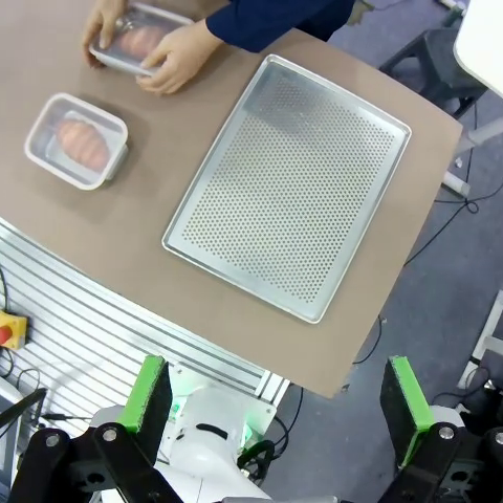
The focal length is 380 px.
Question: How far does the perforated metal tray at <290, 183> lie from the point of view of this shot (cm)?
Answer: 65.0 cm.

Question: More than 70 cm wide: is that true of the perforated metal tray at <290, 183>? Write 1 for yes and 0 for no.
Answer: 0

